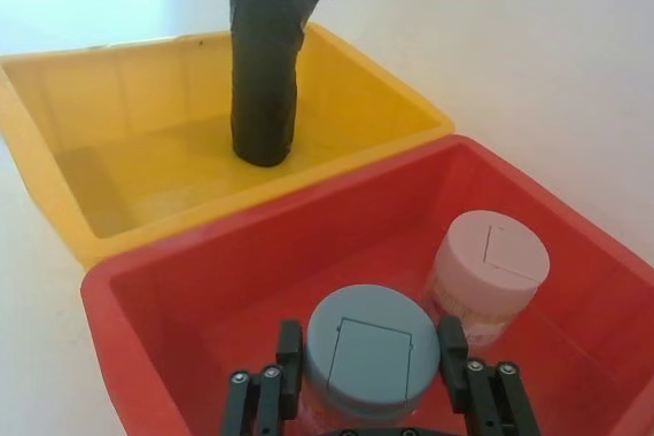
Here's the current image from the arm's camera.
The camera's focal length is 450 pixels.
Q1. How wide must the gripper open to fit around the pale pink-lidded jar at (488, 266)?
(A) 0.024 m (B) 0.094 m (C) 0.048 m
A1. (C) 0.048 m

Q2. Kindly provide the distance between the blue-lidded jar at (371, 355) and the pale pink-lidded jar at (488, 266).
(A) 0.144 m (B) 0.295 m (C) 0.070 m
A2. (C) 0.070 m

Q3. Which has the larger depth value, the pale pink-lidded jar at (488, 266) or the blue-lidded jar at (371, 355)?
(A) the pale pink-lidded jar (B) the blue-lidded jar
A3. (A) the pale pink-lidded jar

